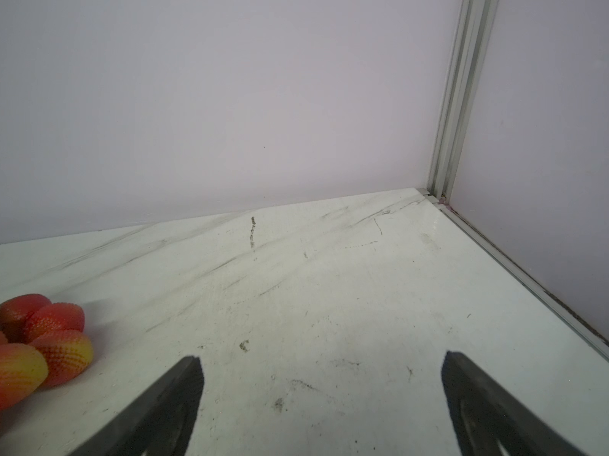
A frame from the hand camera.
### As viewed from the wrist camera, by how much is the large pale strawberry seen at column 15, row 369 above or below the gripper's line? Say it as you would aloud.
Sixty-one millimetres down

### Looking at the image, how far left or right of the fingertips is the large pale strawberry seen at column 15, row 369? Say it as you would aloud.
One hundred eighty-seven millimetres left

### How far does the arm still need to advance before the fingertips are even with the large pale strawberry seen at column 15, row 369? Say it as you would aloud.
Forty-three millimetres

